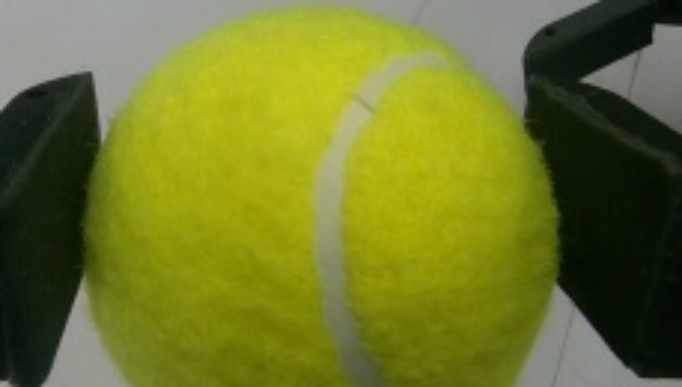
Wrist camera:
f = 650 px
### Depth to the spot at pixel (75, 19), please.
23.2 centimeters.

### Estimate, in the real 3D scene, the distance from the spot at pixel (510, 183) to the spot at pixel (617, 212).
2.7 centimeters.

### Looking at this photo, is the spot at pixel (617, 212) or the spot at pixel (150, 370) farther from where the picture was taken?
The spot at pixel (617, 212).

